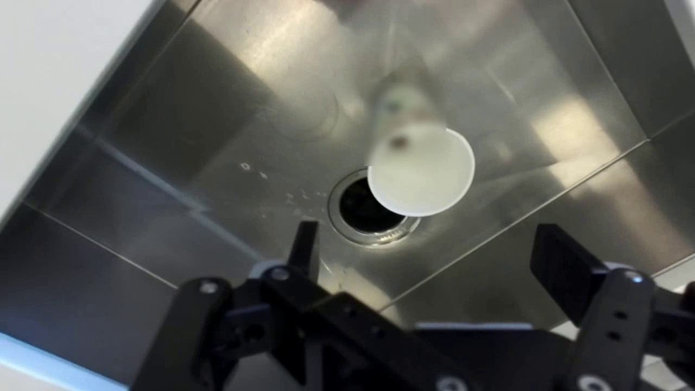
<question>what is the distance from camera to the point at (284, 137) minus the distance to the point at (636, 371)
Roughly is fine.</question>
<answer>36 centimetres</answer>
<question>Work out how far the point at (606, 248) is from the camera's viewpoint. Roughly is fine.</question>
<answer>53 centimetres</answer>
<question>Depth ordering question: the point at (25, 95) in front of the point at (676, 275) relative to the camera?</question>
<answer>yes</answer>
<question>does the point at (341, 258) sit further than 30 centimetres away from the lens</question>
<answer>yes</answer>
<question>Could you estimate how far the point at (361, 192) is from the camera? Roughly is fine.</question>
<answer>48 centimetres</answer>
